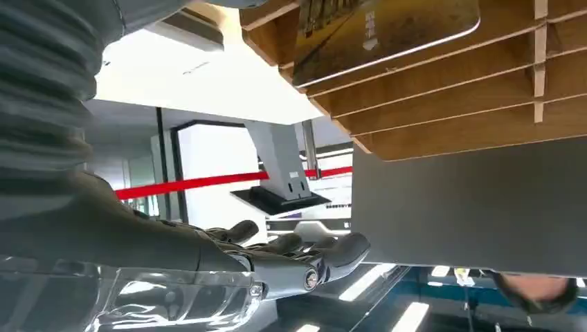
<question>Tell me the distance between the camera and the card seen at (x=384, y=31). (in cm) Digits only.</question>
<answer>8.6</answer>
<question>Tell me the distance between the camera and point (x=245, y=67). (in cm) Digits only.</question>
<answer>36.6</answer>
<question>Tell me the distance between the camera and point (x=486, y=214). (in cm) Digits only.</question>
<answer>26.0</answer>
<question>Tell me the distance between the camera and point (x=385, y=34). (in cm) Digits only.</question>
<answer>8.5</answer>
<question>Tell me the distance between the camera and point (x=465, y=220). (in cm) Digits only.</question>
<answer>26.8</answer>
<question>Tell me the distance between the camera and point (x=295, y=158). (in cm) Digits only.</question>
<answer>161.5</answer>
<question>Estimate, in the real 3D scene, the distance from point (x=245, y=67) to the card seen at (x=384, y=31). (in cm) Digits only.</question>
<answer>30.5</answer>
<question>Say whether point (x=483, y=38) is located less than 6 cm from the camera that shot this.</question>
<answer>no</answer>
